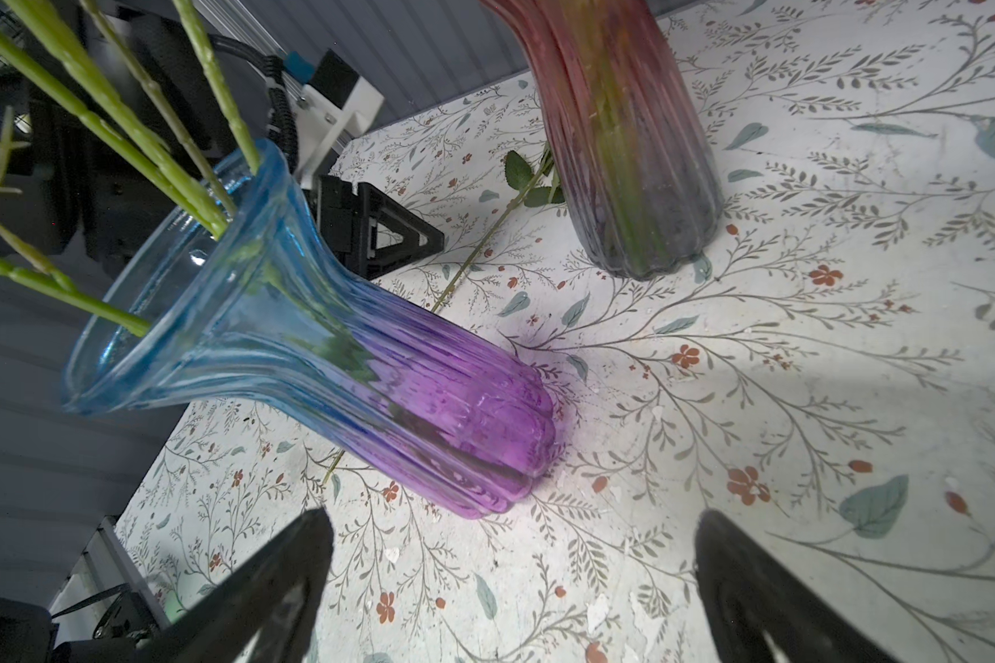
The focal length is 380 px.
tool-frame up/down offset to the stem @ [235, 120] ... 8.4 cm up
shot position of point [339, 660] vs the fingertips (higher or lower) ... lower
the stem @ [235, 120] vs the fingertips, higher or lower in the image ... higher
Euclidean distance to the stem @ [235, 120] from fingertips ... 14.6 cm
